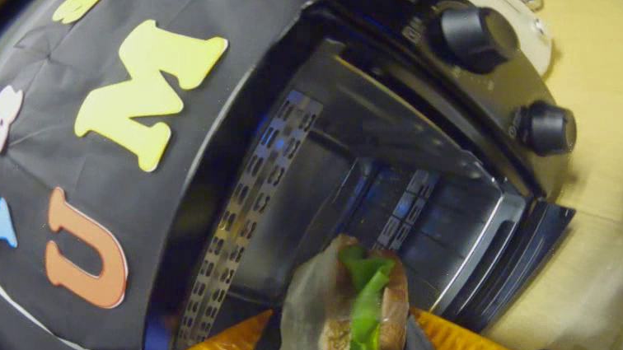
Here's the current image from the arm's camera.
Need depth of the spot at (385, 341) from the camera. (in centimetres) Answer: 9.1
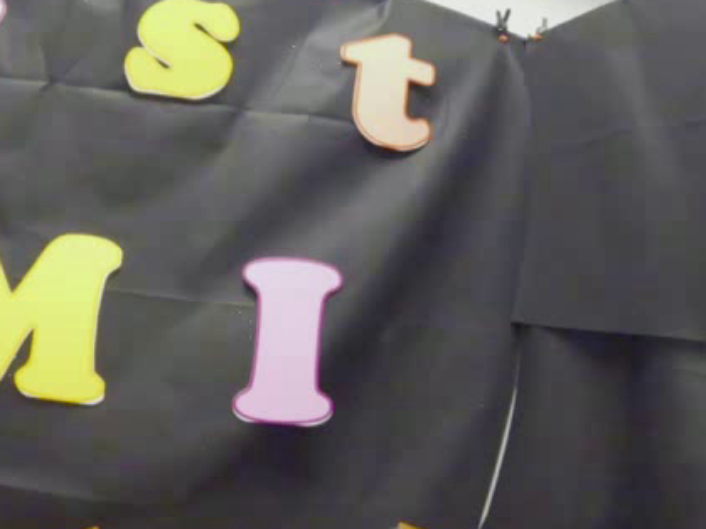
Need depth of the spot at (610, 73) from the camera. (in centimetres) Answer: 86.6
